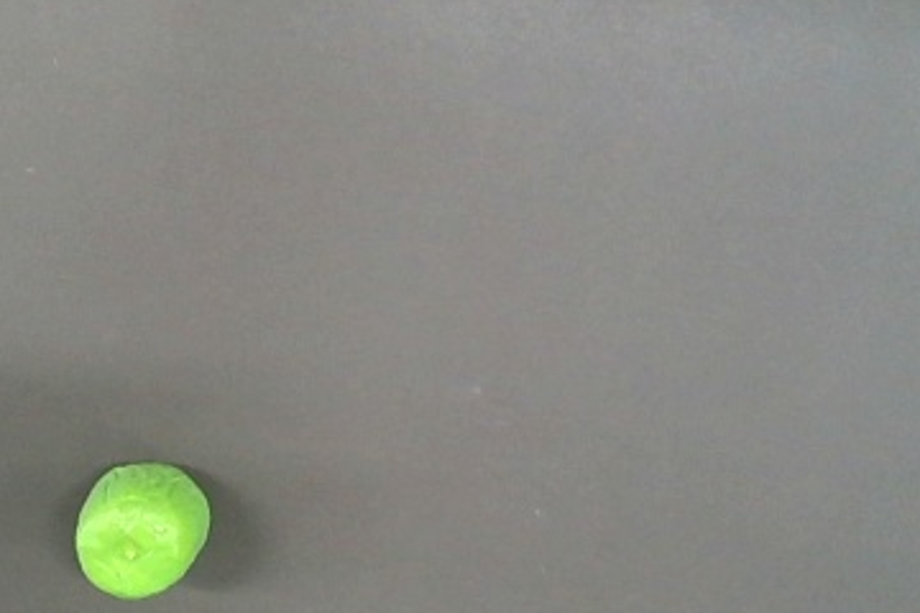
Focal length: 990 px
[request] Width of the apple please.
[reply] 79 mm
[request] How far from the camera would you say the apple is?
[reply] 540 mm
